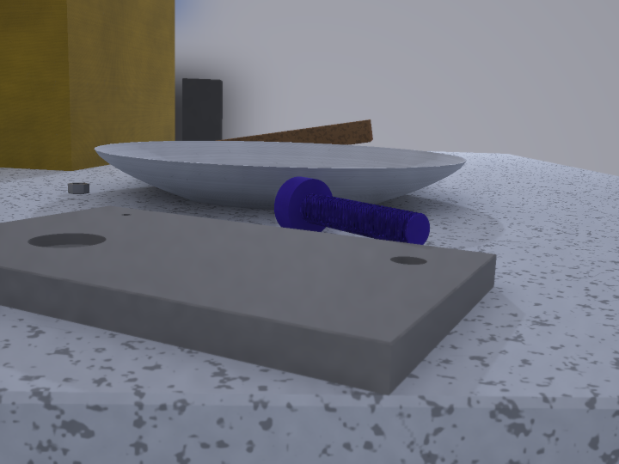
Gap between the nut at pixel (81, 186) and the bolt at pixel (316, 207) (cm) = 19.4
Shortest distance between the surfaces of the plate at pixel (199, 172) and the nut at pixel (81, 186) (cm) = 2.2
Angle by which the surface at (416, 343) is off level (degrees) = 90
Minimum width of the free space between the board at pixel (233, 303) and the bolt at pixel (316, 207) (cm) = 1.1
